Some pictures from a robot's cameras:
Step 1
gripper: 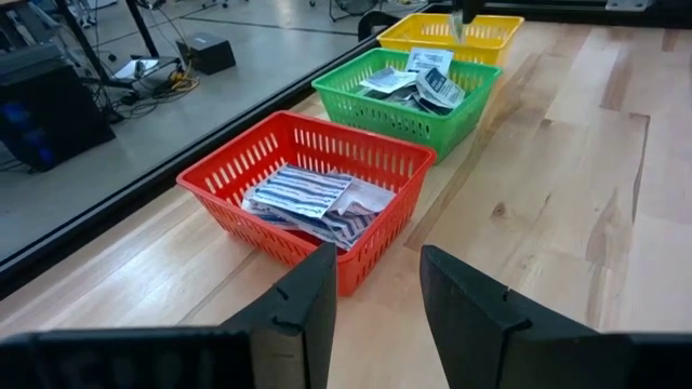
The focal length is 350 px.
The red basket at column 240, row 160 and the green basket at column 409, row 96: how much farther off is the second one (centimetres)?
4.7
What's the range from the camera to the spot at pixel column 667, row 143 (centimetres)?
31.2
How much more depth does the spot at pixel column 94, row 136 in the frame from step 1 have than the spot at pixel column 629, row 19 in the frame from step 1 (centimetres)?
164.5
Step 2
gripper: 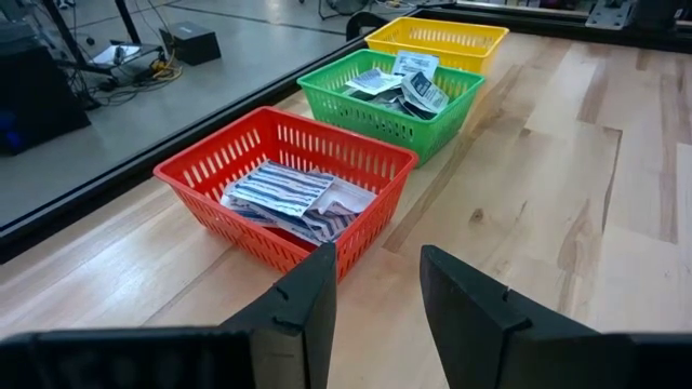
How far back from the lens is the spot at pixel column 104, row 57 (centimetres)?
265.1
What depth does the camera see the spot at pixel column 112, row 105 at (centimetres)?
235.9
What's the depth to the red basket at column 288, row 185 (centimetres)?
26.1
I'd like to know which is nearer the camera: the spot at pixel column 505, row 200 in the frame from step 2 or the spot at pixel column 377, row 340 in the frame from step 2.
spot at pixel column 377, row 340 in the frame from step 2
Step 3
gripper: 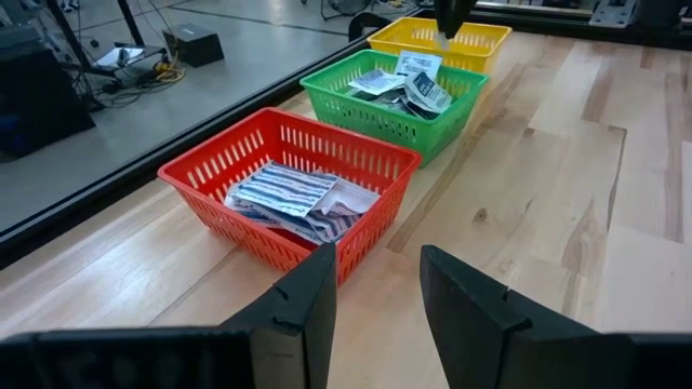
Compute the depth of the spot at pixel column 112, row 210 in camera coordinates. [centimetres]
30.1
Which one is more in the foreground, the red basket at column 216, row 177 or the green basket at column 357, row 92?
red basket
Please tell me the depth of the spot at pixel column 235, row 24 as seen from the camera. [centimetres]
376.0
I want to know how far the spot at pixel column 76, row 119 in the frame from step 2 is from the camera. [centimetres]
211.8
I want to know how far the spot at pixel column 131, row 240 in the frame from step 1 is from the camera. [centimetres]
28.9
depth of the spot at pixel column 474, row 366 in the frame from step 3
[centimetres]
7.1
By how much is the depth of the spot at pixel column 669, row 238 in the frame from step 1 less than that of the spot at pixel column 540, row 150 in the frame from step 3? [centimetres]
10.4
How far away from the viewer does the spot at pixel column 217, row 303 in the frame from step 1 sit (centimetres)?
23.5
